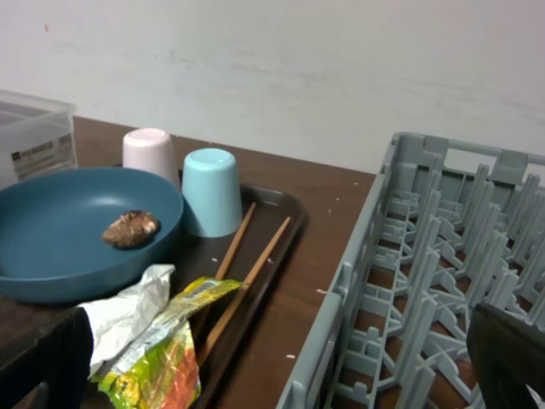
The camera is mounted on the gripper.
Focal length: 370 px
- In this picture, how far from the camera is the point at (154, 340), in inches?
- It's roughly 9.8 inches from the lens.
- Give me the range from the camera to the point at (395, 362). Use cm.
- 28.2 centimetres.
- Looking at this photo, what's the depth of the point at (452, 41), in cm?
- Close to 49.3 centimetres.
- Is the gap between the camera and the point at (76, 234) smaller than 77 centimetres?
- Yes.
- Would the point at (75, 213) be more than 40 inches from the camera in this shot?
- No.
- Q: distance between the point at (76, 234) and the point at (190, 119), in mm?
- It comes to 344 millimetres.
